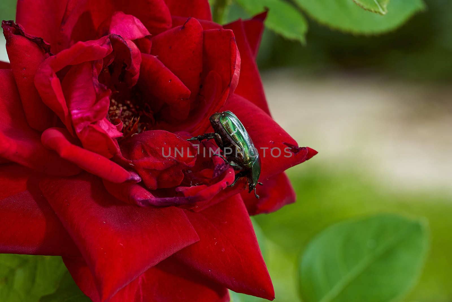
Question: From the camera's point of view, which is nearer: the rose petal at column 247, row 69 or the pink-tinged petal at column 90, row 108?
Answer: the pink-tinged petal

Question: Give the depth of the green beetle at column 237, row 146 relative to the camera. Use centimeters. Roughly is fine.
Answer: 14 centimeters

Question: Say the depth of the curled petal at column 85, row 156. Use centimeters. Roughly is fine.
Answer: 12 centimeters

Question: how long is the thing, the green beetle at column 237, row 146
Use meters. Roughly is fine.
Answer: 0.02 meters

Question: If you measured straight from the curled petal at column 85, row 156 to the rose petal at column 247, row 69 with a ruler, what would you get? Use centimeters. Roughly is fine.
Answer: 6 centimeters

